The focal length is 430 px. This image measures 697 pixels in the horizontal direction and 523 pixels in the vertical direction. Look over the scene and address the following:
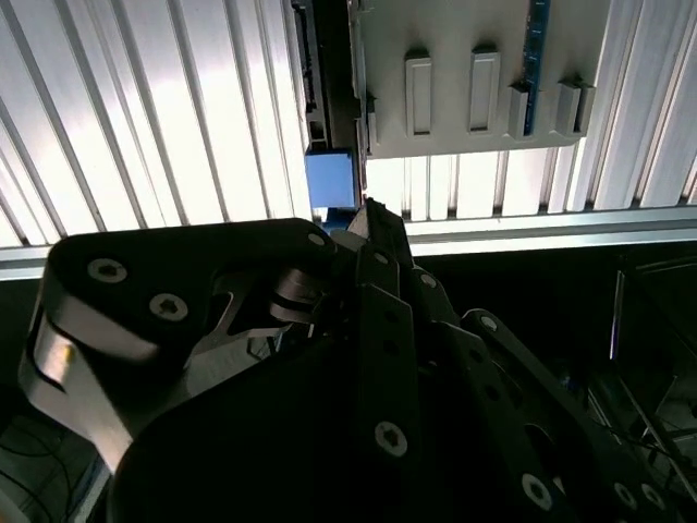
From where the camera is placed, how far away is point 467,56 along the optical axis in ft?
0.98

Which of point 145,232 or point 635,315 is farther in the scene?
point 635,315

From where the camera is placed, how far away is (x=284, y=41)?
0.999 ft

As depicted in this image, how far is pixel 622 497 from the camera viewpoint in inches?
2.99

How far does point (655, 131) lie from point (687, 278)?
1.04 m

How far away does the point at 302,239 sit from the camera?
4.32 inches

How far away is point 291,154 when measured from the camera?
0.35 metres

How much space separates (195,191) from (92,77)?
110mm

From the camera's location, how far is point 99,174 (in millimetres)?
360

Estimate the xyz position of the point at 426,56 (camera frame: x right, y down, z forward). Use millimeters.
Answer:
(55, -140, 295)

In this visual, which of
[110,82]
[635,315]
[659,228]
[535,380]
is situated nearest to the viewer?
[535,380]

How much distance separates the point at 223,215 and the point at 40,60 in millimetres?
172

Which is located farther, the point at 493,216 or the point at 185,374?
the point at 493,216

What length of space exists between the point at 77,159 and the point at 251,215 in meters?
0.15

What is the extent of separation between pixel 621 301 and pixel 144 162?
3.921 ft

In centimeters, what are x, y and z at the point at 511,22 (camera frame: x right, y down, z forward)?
(11.0, -15.9, 28.7)

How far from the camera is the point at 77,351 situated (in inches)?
2.76

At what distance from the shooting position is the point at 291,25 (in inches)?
11.78

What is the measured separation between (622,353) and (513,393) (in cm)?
135.7

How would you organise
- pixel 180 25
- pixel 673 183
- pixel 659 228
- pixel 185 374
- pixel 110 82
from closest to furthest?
pixel 185 374
pixel 180 25
pixel 110 82
pixel 673 183
pixel 659 228

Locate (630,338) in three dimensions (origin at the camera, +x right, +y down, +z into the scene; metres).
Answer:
(0.787, 0.221, 1.188)

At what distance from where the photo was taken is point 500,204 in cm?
37.0

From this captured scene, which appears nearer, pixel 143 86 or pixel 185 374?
pixel 185 374
